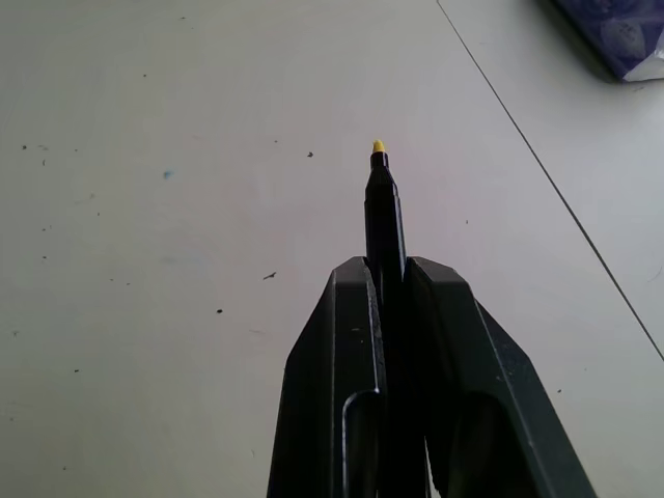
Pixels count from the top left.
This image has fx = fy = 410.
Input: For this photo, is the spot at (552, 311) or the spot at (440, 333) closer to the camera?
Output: The spot at (440, 333) sits closer.
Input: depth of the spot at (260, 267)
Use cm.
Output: Around 17.6 cm.
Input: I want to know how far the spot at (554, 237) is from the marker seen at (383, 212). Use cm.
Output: Best guess: 16.8 cm.
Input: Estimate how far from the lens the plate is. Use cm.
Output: I don't see the plate anywhere in the frame.
